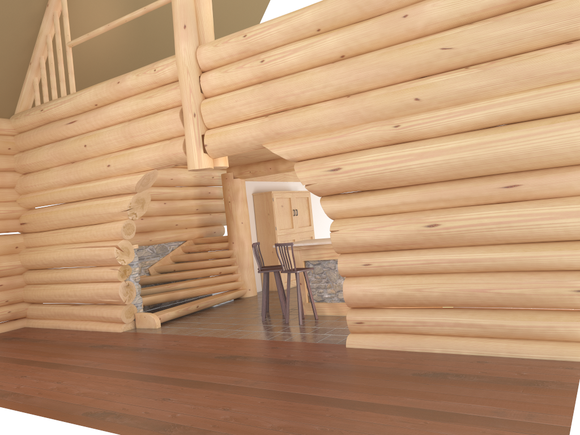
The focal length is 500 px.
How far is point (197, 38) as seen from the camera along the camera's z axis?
7.80 metres

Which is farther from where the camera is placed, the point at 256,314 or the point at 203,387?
the point at 256,314

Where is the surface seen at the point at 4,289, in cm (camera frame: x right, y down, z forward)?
(-584, 148, 1029)

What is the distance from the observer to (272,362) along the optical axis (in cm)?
602

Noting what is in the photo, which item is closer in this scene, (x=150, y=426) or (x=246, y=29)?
(x=150, y=426)

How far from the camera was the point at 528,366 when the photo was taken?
4.97m

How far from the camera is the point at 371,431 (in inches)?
152

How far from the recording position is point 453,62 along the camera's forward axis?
18.5 feet

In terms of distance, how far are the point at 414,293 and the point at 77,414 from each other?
3.81 meters

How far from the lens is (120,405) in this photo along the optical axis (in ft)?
16.6

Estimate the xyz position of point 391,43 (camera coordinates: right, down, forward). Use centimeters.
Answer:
(124, -212, 613)

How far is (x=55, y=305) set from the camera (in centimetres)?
1015

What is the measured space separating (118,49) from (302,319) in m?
7.61

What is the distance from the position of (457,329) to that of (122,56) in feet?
32.1

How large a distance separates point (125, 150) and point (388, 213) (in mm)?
4953

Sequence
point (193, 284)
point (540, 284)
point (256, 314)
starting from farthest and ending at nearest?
1. point (193, 284)
2. point (256, 314)
3. point (540, 284)

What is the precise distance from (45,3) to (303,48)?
6.14m

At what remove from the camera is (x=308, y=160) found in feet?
22.5

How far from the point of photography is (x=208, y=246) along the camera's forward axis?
11.8m

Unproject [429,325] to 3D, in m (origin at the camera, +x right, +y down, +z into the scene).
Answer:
(1.63, 1.27, 5.86)

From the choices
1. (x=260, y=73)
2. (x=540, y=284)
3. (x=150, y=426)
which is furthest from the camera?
(x=260, y=73)

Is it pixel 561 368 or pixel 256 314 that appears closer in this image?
pixel 561 368

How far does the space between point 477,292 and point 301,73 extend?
11.7ft
